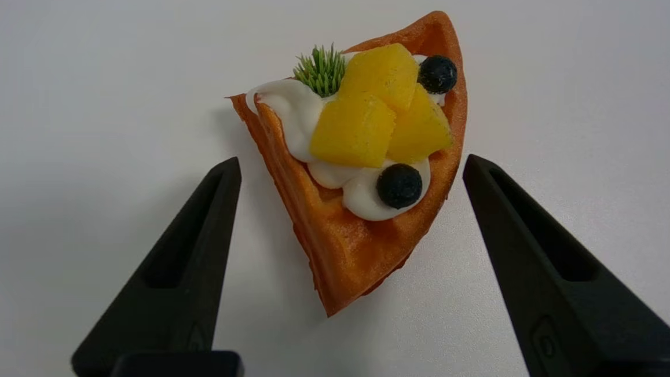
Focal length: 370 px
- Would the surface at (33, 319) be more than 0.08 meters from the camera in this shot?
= Yes
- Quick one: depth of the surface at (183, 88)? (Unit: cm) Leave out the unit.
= 16.4
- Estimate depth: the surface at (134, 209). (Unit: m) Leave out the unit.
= 0.153
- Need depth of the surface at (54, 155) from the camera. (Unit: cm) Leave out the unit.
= 15.5
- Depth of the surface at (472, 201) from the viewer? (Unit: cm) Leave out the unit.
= 12.5
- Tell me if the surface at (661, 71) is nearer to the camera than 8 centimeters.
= No
